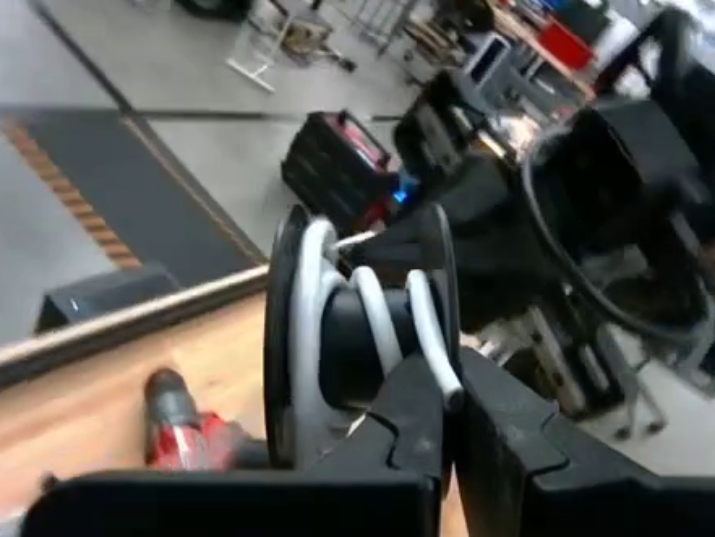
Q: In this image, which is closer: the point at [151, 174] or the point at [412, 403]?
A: The point at [412, 403].
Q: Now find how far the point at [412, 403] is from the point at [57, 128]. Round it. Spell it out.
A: Two hundred thirty-seven centimetres.
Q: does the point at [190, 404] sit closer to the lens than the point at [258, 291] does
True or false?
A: True.
